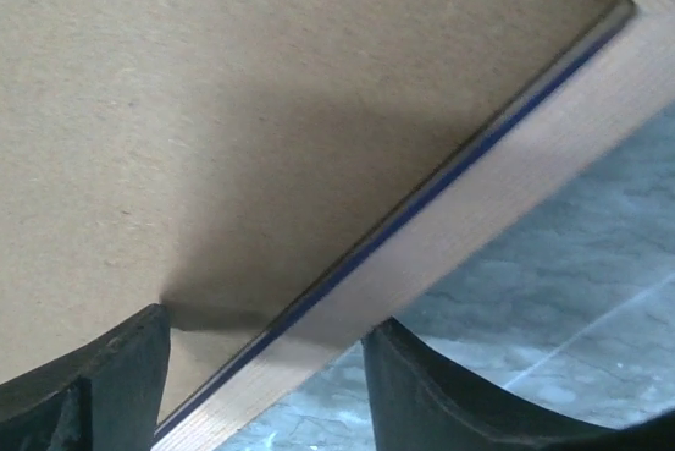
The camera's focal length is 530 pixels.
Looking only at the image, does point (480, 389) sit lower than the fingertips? yes
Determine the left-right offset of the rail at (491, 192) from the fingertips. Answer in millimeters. 50 mm right
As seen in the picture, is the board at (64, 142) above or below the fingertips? above
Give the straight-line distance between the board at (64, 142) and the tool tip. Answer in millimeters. ~69 mm
